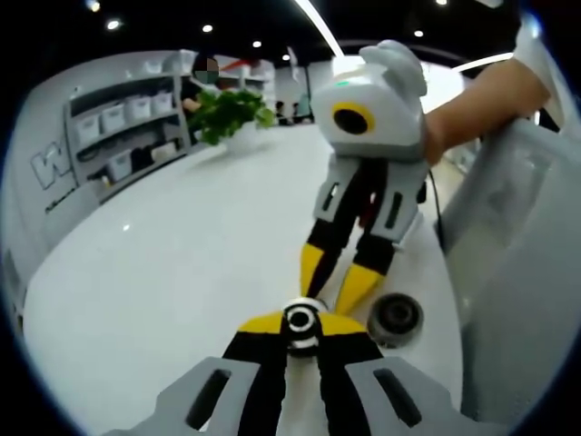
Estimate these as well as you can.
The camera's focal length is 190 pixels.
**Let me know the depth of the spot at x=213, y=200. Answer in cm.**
I'd estimate 36.3 centimeters.

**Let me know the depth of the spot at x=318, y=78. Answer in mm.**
Close to 3809 millimeters.

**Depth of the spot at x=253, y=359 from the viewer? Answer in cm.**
Roughly 6.2 centimeters.

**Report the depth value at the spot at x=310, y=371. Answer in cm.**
Close to 10.3 centimeters.

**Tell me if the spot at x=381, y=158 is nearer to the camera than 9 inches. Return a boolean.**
True

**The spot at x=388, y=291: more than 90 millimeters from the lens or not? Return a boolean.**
True

